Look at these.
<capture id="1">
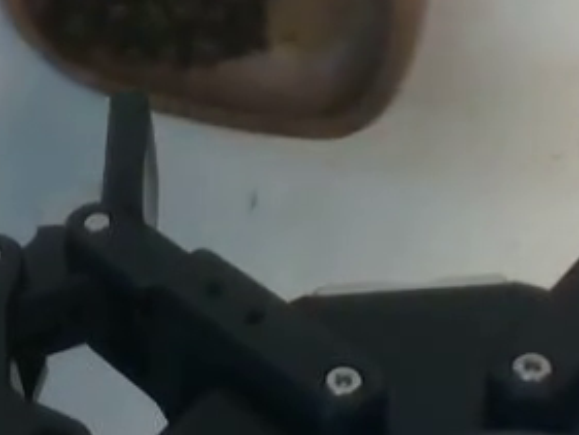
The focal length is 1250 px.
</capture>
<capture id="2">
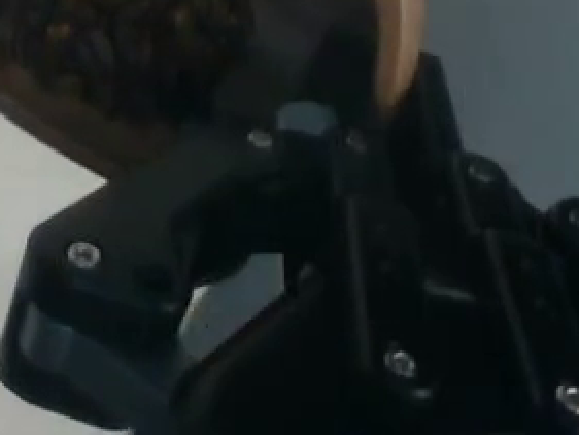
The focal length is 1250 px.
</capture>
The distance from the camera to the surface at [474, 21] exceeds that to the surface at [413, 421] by 93.9 centimeters.
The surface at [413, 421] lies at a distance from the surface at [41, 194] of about 39.5 centimeters.
